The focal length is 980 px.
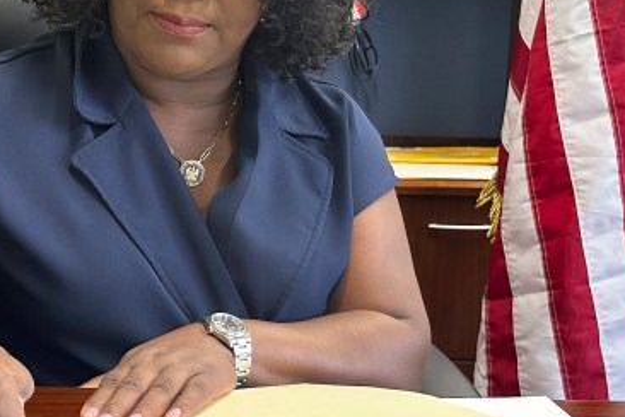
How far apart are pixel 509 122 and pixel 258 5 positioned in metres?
0.96

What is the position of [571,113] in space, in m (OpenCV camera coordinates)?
(0.47, -0.18, 1.86)

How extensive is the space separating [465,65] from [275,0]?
1.71m

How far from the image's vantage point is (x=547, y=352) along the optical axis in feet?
6.25

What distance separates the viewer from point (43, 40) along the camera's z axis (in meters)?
1.15

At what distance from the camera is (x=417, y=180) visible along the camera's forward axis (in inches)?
90.9

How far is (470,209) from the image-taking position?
233 centimetres

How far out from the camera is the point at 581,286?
6.08 feet

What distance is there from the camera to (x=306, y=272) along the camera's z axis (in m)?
1.14

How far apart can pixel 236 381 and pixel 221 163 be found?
0.36 metres

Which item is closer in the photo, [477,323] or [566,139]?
[566,139]

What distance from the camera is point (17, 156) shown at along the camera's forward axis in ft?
3.36

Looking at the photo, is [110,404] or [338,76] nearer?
[110,404]

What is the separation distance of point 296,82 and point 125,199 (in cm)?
31

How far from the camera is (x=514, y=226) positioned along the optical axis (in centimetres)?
192

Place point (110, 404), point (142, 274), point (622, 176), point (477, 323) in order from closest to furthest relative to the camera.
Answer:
point (110, 404) → point (142, 274) → point (622, 176) → point (477, 323)

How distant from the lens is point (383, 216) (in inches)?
47.9

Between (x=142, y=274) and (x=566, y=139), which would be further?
(x=566, y=139)

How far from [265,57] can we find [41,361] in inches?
17.7

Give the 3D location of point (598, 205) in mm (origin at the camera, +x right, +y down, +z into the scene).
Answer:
(505, -10, 1856)

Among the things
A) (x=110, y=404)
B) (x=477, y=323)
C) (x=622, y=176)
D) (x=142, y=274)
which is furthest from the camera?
(x=477, y=323)

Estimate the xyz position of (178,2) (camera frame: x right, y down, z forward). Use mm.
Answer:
(-146, -225, 1056)

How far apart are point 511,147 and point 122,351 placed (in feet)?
3.60
